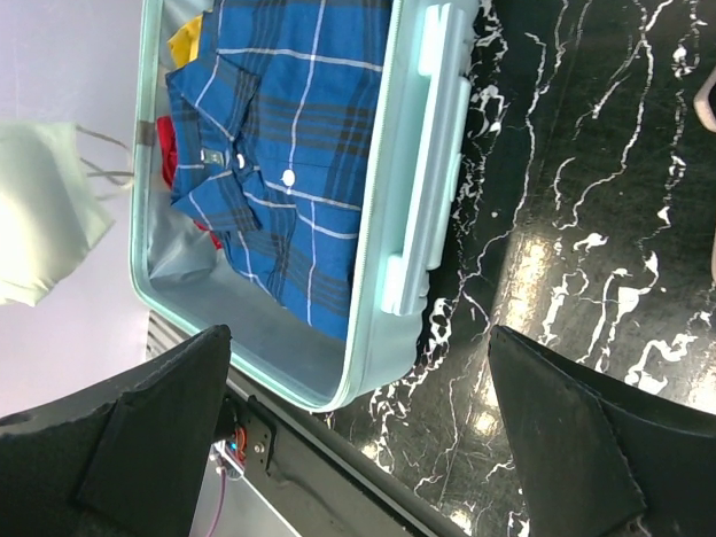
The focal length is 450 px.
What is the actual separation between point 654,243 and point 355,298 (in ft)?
0.69

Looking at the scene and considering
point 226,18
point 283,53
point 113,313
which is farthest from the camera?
point 113,313

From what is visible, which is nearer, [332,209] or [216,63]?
[332,209]

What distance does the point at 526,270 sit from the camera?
0.36 meters

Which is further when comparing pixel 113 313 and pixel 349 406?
pixel 113 313

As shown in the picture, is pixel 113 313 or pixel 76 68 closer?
pixel 76 68

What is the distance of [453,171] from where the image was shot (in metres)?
0.37

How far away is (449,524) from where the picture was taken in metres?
0.42

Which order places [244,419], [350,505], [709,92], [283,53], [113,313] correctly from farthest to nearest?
[113,313] → [244,419] → [350,505] → [283,53] → [709,92]

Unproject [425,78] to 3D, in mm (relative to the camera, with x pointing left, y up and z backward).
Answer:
(-48, 135, -320)

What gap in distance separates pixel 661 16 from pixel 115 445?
1.263 ft

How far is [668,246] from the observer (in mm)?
298

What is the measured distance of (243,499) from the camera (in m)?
0.66

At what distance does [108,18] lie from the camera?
2.171 ft

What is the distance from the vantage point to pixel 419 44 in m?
0.31

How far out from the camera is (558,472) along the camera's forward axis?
9.5cm

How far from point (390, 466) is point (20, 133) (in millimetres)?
471

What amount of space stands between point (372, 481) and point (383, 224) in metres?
0.31

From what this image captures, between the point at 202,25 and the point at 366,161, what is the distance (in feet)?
0.84

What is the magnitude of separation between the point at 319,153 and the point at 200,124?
6.58 inches

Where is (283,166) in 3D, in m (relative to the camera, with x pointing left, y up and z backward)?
(0.059, 0.081, -0.362)

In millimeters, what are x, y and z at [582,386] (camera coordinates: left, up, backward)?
(-46, -24, -90)

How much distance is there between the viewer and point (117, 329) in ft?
2.71
